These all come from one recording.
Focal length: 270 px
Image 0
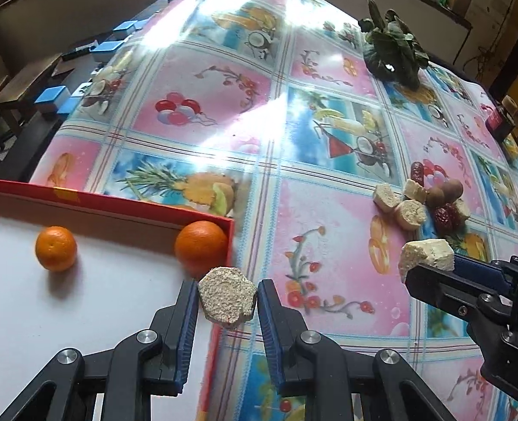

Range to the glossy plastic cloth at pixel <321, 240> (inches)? From the lens, the glossy plastic cloth at pixel <321, 240> is about 8.3 inches away.
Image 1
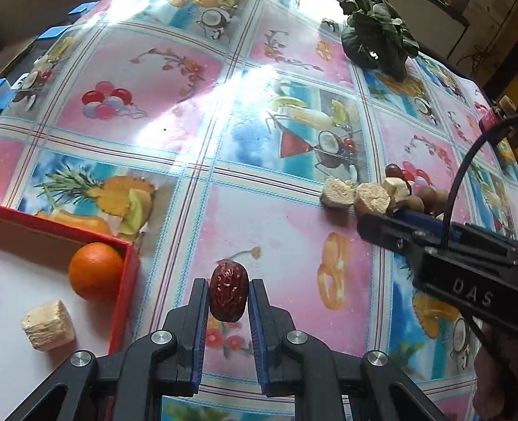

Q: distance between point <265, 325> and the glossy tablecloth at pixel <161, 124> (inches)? Measured in 3D, the distance from point <265, 325> to the glossy tablecloth at pixel <161, 124> is 7.2 inches.
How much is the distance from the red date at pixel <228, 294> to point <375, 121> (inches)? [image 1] Measured in 3D, the distance from the red date at pixel <228, 294> to point <375, 121> is 9.5 inches.
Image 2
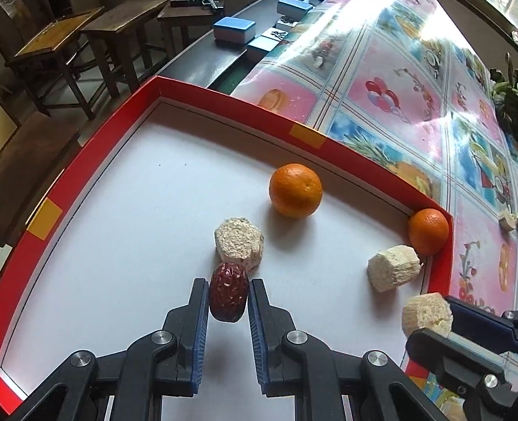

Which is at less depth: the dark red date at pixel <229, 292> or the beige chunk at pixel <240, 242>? Of the two, the dark red date at pixel <229, 292> and the beige chunk at pixel <240, 242>, the one nearest the camera is the dark red date.
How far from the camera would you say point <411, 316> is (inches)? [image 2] Point <411, 316> sits 4.3 inches from the camera.
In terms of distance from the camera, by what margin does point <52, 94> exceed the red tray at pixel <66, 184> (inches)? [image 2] How much farther point <52, 94> is than the red tray at pixel <66, 184> from the camera: 39.0 inches.
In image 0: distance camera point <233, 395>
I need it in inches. The estimated depth of point <233, 395> from the camera is 5.7 inches.
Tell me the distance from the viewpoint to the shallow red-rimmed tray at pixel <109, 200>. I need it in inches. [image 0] From the lens, the shallow red-rimmed tray at pixel <109, 200> is about 6.8 inches away.
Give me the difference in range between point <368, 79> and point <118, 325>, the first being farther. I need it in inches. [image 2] The front-to-back separation from point <118, 325> back to point <368, 79> is 4.4 inches.
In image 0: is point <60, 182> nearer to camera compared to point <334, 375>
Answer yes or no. No.
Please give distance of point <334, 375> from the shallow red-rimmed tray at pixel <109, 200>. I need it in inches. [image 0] A string stretched from point <334, 375> to the shallow red-rimmed tray at pixel <109, 200> would measure 7.1 inches.
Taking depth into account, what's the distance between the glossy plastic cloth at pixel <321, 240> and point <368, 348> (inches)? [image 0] The glossy plastic cloth at pixel <321, 240> and point <368, 348> are 3.8 inches apart.
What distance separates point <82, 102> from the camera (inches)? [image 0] Looking through the camera, point <82, 102> is about 8.8 inches away.
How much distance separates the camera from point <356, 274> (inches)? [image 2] The distance from the camera to point <356, 274> is 6.5 inches.
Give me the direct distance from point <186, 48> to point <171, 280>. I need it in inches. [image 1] The distance from point <186, 48> to point <171, 280> is 8.7 inches.
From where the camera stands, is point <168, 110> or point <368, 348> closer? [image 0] Point <168, 110> and point <368, 348> differ in depth, and the closer of them is point <368, 348>.
